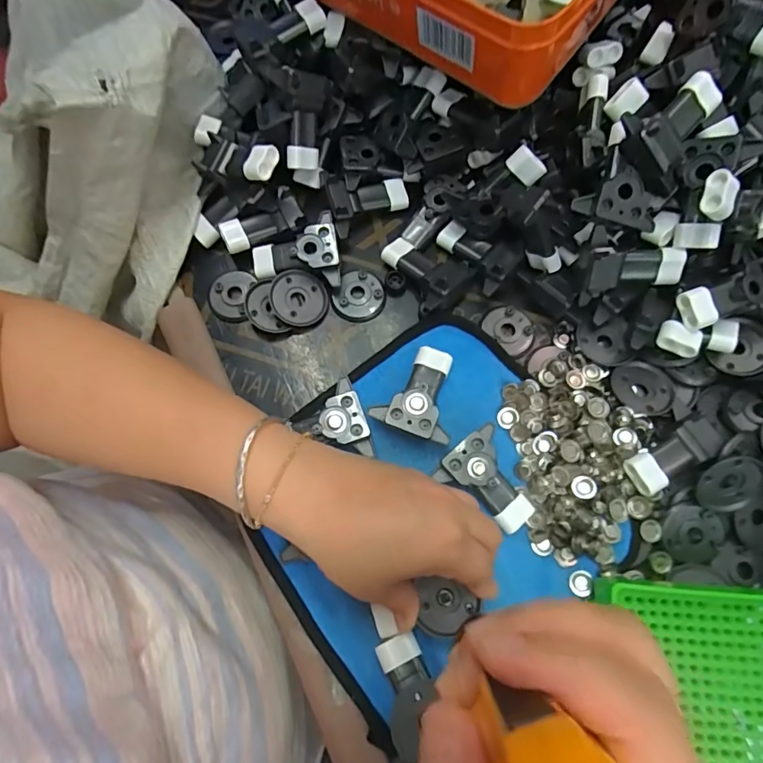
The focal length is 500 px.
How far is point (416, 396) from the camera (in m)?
0.34
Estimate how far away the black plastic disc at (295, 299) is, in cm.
37.8
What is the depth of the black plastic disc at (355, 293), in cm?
38.4
